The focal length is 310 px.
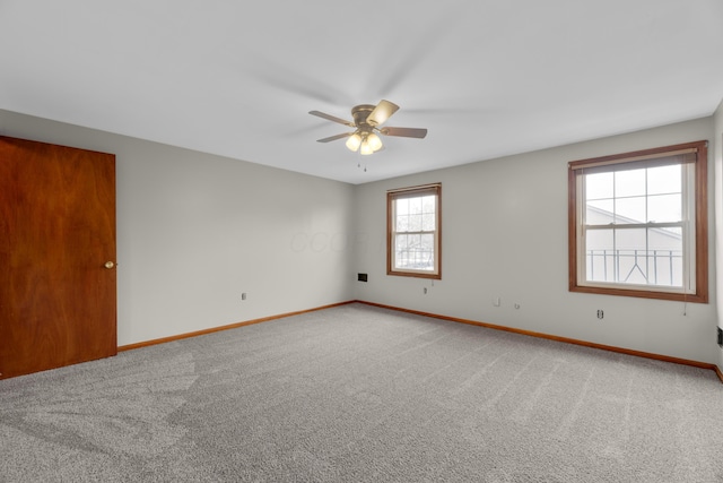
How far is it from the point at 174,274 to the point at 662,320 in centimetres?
545

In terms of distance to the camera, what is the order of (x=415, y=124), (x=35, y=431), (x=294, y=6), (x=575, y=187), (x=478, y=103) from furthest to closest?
(x=575, y=187), (x=415, y=124), (x=478, y=103), (x=35, y=431), (x=294, y=6)

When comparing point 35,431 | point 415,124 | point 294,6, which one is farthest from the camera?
point 415,124

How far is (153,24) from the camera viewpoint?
176 cm

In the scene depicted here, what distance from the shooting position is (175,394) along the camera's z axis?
2.48 metres

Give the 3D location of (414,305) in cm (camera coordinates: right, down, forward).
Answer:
(89, 109, 534)

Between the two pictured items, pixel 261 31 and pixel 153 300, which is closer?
pixel 261 31

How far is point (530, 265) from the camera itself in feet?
13.4

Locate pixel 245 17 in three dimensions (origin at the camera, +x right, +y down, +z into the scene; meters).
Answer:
(-0.63, -1.21, 1.70)

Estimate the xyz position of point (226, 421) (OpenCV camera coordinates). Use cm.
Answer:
(-90, 120, 211)

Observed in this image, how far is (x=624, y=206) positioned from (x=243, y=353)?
14.8 ft

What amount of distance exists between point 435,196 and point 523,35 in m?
3.35

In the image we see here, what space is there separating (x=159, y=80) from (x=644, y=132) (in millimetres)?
4606

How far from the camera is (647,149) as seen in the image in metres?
3.29

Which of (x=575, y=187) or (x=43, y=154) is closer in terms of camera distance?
(x=43, y=154)

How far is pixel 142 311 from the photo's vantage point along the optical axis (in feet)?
11.9

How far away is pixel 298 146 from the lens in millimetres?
3912

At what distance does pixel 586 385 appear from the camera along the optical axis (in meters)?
2.66

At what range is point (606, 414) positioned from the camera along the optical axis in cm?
220

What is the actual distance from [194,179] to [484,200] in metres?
3.96

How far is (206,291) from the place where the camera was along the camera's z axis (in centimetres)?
418

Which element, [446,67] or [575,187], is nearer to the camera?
[446,67]

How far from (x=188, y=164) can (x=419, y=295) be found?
3.91 metres
